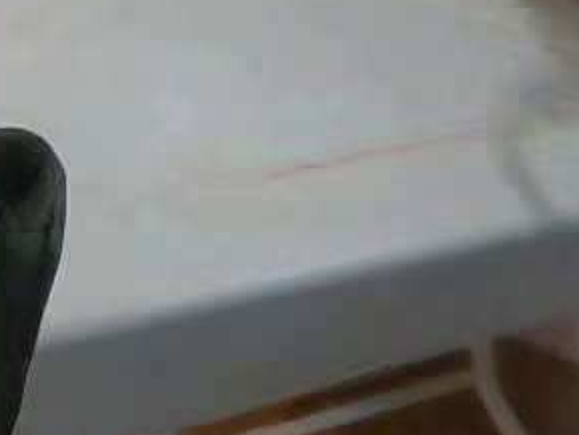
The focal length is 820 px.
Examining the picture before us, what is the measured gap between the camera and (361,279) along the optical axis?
16.5 cm

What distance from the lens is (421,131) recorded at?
0.19 metres

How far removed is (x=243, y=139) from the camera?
189mm

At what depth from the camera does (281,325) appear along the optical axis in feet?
0.54

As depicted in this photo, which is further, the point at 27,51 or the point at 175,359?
the point at 27,51

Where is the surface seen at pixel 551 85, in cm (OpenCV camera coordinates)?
(6.9, -3.5, 21.1)

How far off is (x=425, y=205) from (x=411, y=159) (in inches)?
0.59

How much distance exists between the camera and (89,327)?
0.15 metres

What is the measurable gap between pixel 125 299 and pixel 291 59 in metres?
0.09

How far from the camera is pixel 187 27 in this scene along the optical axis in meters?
0.22

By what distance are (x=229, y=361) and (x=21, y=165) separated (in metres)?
0.09

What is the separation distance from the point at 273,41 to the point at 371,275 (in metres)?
0.08

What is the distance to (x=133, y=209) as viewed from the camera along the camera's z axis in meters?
0.17

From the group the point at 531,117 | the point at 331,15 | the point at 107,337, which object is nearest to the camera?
the point at 107,337

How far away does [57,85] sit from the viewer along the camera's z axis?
0.20 metres

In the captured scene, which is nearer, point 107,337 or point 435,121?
point 107,337

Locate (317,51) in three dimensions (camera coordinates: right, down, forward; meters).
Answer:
(0.008, -0.045, 0.218)

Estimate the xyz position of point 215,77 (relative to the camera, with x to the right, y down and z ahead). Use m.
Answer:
(-0.019, -0.036, 0.207)

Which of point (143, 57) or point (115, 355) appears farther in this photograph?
point (143, 57)

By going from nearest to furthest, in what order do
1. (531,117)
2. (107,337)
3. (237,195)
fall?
1. (107,337)
2. (237,195)
3. (531,117)

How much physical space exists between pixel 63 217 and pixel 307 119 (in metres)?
0.10

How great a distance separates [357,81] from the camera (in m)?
0.21

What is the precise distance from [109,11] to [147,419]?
0.12 metres
